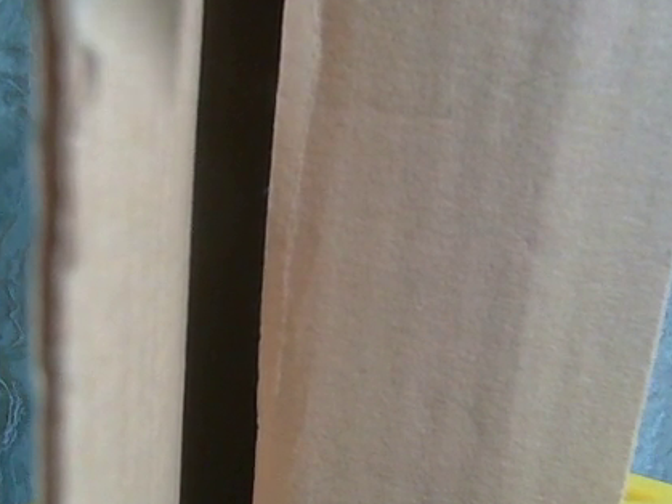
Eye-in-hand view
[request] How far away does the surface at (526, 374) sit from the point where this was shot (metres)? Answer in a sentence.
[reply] That's 0.057 m.
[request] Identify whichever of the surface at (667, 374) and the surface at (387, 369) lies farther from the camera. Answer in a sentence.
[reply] The surface at (667, 374) is further.
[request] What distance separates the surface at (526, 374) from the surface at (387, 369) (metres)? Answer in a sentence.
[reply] I get 0.013 m.
